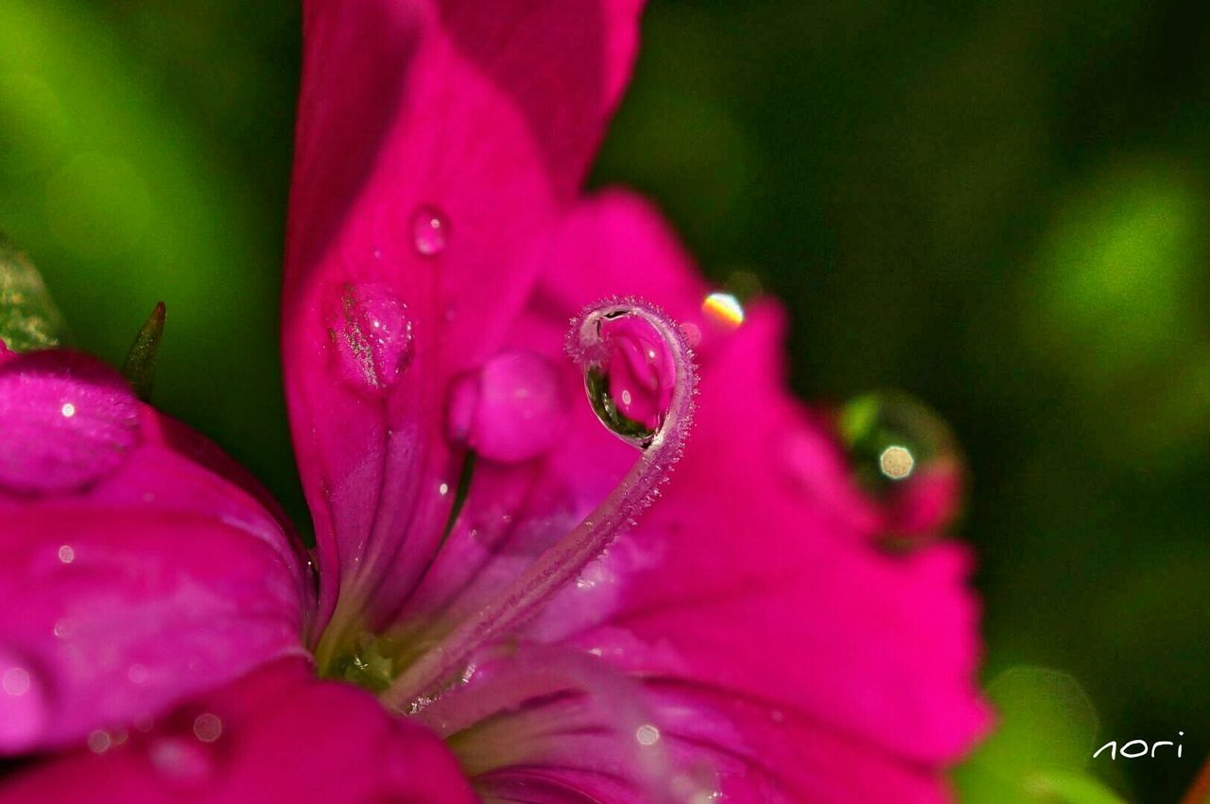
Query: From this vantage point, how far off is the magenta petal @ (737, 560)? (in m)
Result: 0.035 m
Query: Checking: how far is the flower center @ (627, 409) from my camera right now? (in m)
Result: 0.031 m
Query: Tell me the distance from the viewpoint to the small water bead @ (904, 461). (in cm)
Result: 3.9 cm
